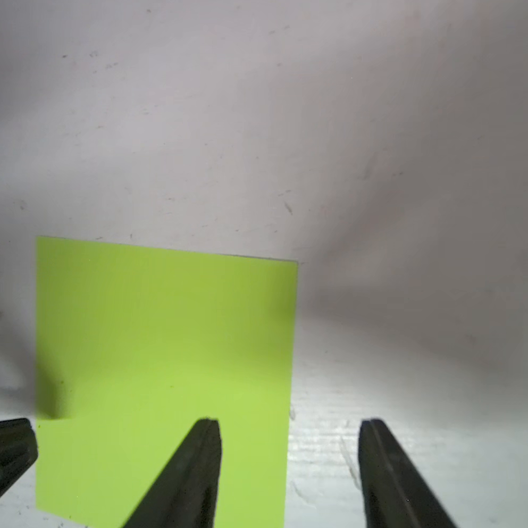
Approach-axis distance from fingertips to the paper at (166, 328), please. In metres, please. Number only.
0.047
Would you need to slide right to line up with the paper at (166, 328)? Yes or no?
No
